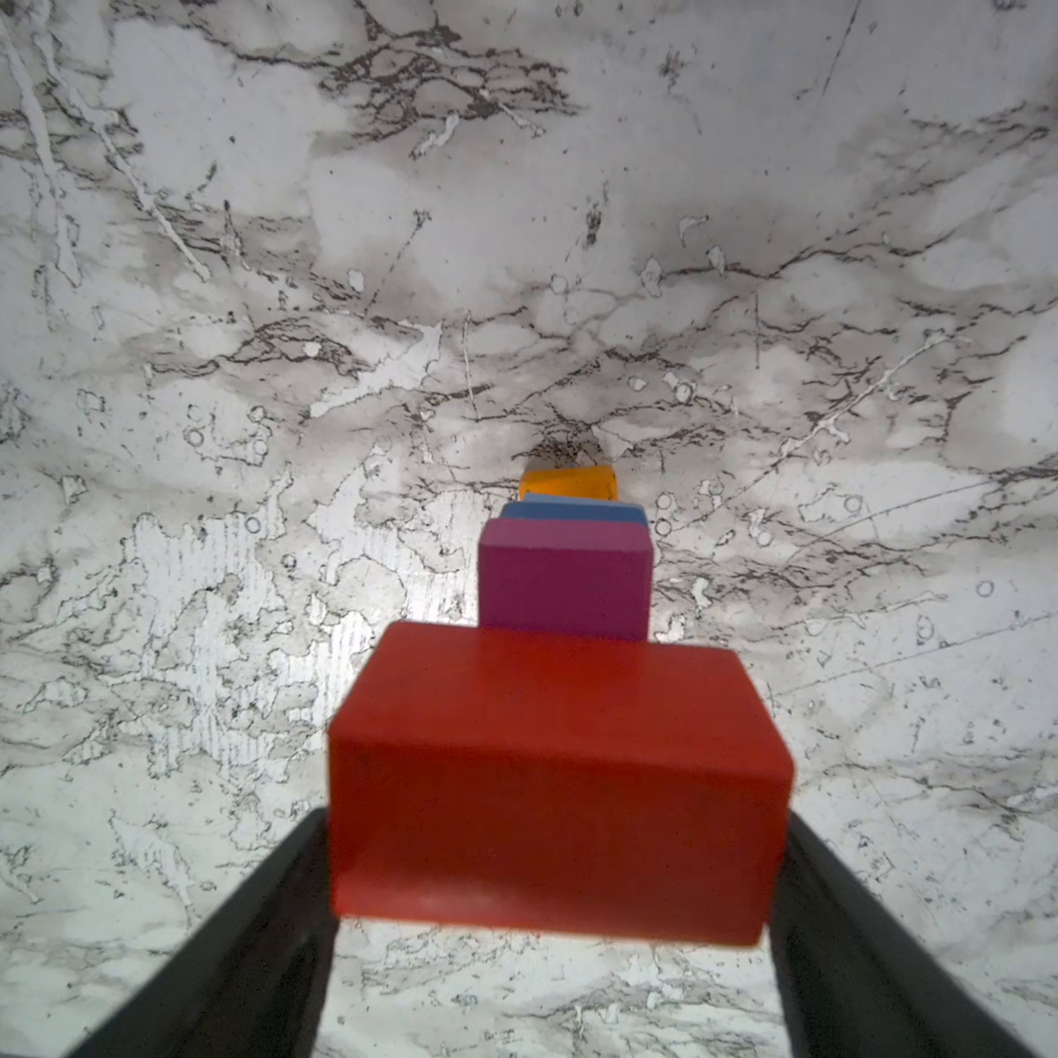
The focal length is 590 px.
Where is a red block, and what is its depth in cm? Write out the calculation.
Position in the image: (559, 780)
Edges: (330, 765), (788, 800)
Apparent span = sqrt((788 - 330)**2 + (800 - 765)**2) = 459 px
True span ~ 5.8 cm
Distance = focal length * true span / apparent span = 590 * 5.8 / 459 = 7.5 cm
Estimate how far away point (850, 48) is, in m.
0.154
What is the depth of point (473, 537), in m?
0.193
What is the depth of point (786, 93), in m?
0.158
